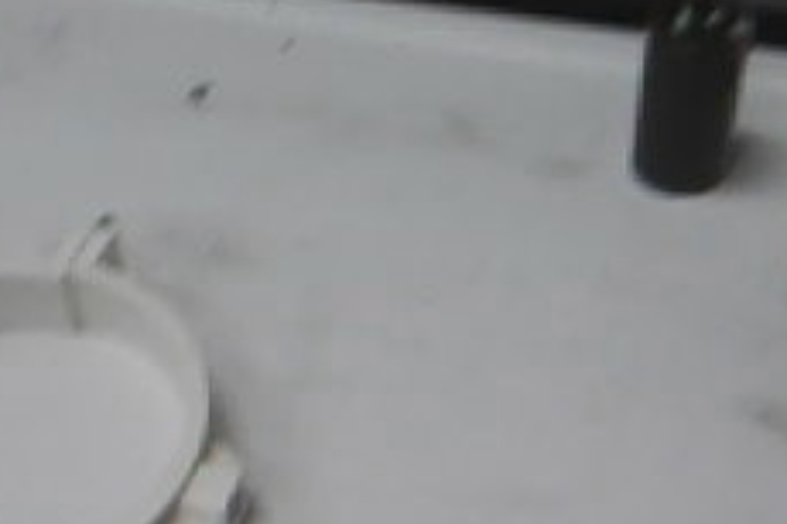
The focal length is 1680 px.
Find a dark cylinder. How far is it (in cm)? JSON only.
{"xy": [703, 32], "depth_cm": 46.9}
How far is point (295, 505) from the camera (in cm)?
43.5
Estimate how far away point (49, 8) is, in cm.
57.0
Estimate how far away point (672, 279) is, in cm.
48.3
